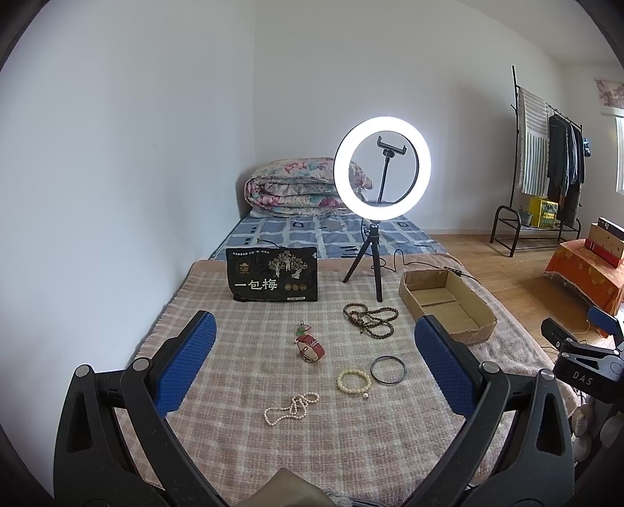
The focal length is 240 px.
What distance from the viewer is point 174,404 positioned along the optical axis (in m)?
0.063

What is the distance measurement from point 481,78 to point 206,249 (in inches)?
101.76

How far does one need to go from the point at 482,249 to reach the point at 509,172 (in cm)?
93.7

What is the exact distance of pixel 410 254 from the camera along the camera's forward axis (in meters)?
0.875

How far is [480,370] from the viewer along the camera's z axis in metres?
0.061

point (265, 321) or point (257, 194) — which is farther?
point (257, 194)

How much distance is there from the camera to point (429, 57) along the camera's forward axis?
137.1cm

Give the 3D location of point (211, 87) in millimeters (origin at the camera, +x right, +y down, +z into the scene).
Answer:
(-431, -674, 800)

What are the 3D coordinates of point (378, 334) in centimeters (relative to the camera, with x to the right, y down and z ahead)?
(14.9, 20.1, 50.2)

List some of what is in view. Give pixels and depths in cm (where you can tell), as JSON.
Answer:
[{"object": "pearl necklace", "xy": [291, 408]}, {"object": "snagged blanket", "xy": [242, 437], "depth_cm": 27.6}, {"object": "cardboard box", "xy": [482, 326]}]

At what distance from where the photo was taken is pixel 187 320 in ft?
1.748

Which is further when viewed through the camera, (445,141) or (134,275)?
(445,141)

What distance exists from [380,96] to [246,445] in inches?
80.56

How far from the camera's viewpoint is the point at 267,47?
4.478 ft

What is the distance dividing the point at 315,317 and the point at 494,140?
2.329 m

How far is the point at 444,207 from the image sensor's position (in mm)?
1931

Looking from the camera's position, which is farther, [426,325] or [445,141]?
[445,141]

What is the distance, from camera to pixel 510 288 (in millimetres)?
1138
